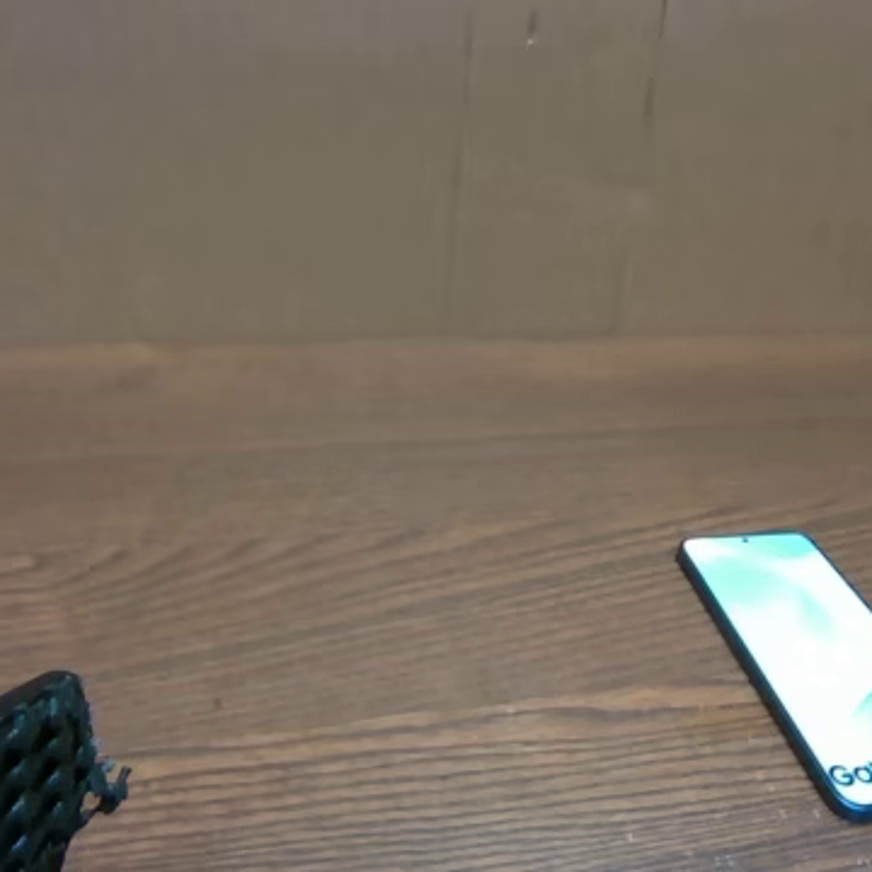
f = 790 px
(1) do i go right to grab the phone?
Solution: Yes.
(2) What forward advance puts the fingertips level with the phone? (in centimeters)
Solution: Close to 18.1 centimeters.
